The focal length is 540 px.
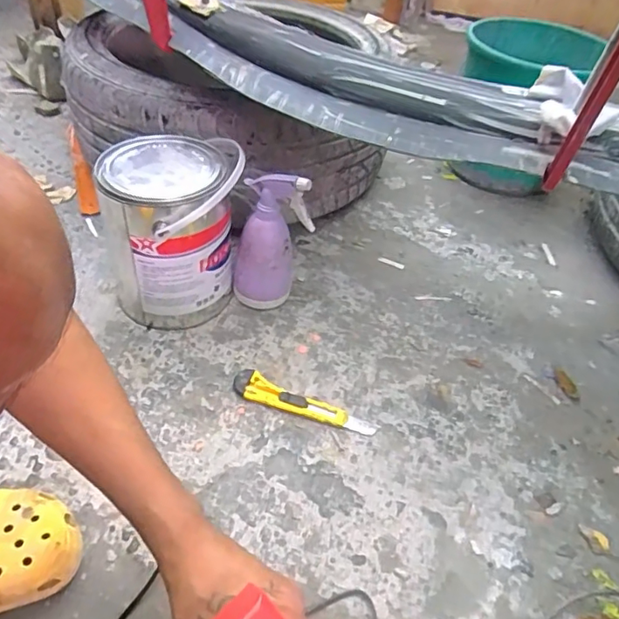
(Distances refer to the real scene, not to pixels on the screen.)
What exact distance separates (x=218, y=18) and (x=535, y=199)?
27.51 inches

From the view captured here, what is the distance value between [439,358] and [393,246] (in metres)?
0.249

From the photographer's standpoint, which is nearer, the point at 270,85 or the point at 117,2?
the point at 270,85

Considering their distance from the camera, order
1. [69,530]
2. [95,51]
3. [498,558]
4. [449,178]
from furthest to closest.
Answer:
[449,178] → [95,51] → [498,558] → [69,530]

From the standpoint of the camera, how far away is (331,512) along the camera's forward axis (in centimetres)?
57.8

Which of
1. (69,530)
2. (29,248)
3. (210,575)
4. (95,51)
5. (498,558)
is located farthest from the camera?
(95,51)

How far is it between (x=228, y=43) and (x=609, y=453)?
699 mm

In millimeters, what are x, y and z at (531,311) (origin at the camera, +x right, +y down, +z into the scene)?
(342, 0, 840)

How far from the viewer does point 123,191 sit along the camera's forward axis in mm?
606

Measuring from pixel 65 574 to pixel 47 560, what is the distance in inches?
0.92

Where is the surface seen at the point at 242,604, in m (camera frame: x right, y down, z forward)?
(-0.040, 0.174, 0.333)

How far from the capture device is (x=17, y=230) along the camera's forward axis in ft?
0.724

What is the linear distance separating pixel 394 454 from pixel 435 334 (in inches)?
8.29

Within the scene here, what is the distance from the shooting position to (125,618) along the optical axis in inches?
19.38

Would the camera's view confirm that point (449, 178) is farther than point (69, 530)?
Yes

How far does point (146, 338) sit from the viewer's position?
2.357ft

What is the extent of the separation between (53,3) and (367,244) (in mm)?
1116

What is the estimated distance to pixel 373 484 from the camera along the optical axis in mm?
606

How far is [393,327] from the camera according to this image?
30.77 inches

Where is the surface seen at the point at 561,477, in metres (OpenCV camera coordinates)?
(0.290, 0.190, 0.641)

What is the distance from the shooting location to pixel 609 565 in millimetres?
573

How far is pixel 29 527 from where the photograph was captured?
0.502 metres

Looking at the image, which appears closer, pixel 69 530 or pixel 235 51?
pixel 69 530
